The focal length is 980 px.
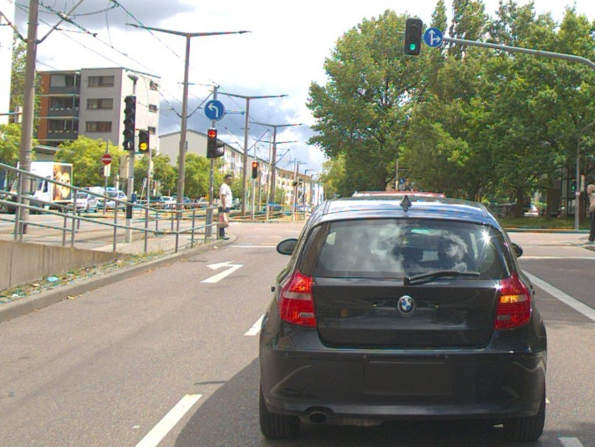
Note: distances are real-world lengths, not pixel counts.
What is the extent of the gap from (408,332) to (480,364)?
42cm

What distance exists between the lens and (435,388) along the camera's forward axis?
5193 mm

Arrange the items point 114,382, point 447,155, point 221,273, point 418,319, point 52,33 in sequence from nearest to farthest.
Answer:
point 418,319 → point 114,382 → point 221,273 → point 52,33 → point 447,155

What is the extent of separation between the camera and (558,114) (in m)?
60.8

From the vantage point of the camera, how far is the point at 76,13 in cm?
2693

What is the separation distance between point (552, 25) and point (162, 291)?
203 ft

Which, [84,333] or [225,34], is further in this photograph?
[225,34]

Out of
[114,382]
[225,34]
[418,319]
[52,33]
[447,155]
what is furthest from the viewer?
[447,155]

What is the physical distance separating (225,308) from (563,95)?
4726cm

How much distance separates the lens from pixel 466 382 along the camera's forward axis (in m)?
5.19

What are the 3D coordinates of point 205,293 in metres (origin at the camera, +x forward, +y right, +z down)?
(14.08, -1.27, 0.93)

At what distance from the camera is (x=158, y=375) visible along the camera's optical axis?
814 centimetres

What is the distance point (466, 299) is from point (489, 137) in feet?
191

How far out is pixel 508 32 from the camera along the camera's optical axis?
69.9 m

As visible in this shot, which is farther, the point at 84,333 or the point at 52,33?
the point at 52,33

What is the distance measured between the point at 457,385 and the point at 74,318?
7083 millimetres

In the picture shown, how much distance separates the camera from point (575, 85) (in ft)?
215

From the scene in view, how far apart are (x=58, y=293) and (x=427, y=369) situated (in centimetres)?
853

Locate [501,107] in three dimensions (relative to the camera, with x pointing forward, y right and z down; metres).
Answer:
(57.14, 12.10, -6.54)

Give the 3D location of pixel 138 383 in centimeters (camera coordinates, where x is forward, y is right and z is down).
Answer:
(770, -119, 115)

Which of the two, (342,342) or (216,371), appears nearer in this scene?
(342,342)

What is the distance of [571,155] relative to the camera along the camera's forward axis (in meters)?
53.9

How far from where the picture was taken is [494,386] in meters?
5.26
